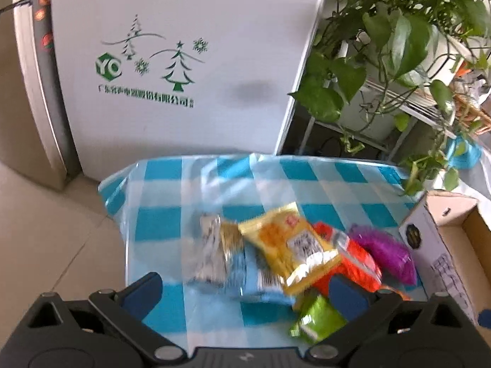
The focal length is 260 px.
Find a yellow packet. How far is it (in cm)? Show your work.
Location: (295, 252)
Endpoints: (266, 260), (312, 227)
Apparent size = √((312 - 266)² + (260 - 227)²) = 57 px
True size ≈ 5.4 cm
Depth = focal length · true size / apparent size = 260 · 5.4 / 57 = 24.6 cm
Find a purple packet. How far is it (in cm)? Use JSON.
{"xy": [389, 253], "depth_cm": 26.9}
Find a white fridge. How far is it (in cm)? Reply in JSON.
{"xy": [175, 65], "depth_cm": 36.1}
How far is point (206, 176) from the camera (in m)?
0.380
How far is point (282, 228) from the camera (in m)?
0.257
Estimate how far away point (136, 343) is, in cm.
6.0
